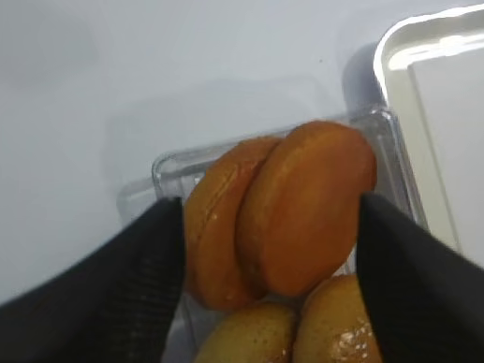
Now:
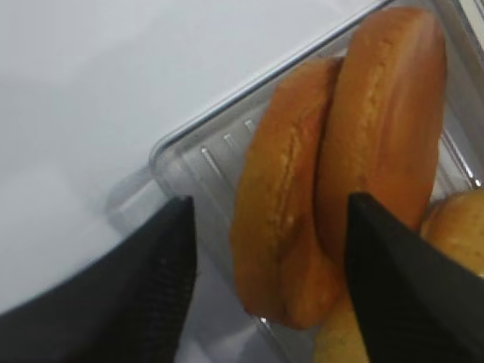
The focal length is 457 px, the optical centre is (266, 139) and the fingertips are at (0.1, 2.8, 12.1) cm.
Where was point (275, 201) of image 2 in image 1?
[209, 200]
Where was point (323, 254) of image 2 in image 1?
[235, 260]
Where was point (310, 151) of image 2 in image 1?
[243, 181]
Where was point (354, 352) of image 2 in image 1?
[236, 338]
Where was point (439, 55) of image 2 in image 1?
[364, 163]
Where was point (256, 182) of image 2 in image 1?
[202, 187]
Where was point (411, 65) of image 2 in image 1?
[329, 156]
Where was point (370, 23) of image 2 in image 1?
[308, 124]
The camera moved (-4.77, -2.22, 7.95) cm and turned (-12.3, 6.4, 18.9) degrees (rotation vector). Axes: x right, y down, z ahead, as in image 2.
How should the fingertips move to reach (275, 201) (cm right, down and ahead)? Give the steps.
Match in image 1: (209, 200)
Lens distortion: small
Without the rotation = (209, 200) rotated by (12.3, -6.4, -18.9) degrees = (165, 127)
Disparity in x = 165 − 275 = -110 px
Pixels from centre = 165 − 266 = -101 px
Depth = (focal length × move right − pixels from centre × move ahead) ÷ disparity = (457 × (-4.77) − (-101) × 7.95) ÷ (-110) = (-2179.89 − (-802.95)) ÷ (-110) = -1376.94 ÷ (-110) = 12.5 cm
Right of the camera = (x − centre x) × depth ÷ focal length = (275 − 266) × 12.5 ÷ 457 = 0.2 cm
Down from the camera = (y − centre y) × depth ÷ focal length = (201 − 139) × 12.5 ÷ 457 = 1.7 cm
From the fingertips = (right, down, depth) − fingertips = (0.2, 1.7, 12.5) − (0.1, 2.8, 12.1) = (0.1, -1.1, 0.4) cm
Between the fingers? maybe
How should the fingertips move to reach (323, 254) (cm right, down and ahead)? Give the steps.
Match in image 1: (235, 260)
Lens distortion: small
Without the rotation = (235, 260) rotated by (12.3, -6.4, -18.9) degrees = (210, 173)
Disparity in x = 210 − 323 = -113 px
Pixels from centre = 210 − 266 = -56 px
Depth = (focal length × move right − pixels from centre × move ahead) ÷ disparity = (457 × (-4.77) − (-56) × 7.95) ÷ (-113) = (-2179.89 − (-445.2)) ÷ (-113) = -1734.69 ÷ (-113) = 15.4 cm
Right of the camera = (x − centre x) × depth ÷ focal length = (323 − 266) × 15.4 ÷ 457 = 1.9 cm
Down from the camera = (y − centre y) × depth ÷ focal length = (254 − 139) × 15.4 ÷ 457 = 3.9 cm
From the fingertips = (right, down, depth) − fingertips = (1.9, 3.9, 15.4) − (0.1, 2.8, 12.1) = (1.8, 1.1, 3.3) cm
Between the fingers? no
